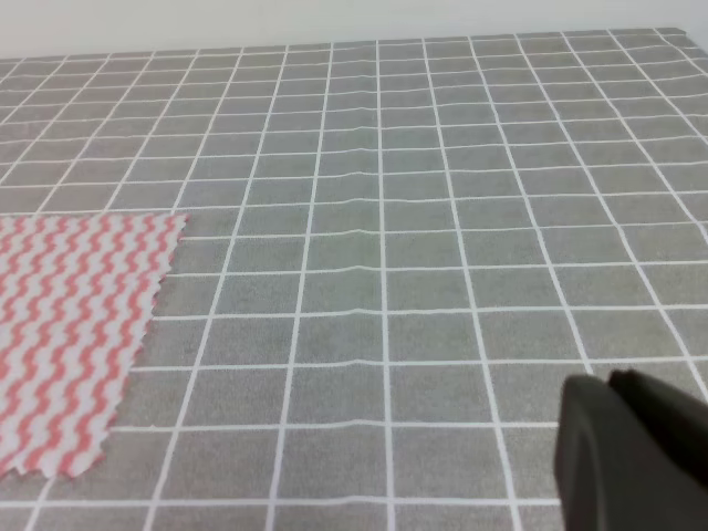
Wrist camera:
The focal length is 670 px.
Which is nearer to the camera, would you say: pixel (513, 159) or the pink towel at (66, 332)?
The pink towel at (66, 332), by the look of it.
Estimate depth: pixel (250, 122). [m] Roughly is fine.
About 0.55 meters from the camera.
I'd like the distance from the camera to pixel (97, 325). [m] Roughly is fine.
Its depth is about 0.35 meters.
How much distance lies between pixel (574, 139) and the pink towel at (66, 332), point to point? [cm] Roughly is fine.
That's roughly 36 centimeters.
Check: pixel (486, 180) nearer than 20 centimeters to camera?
nope
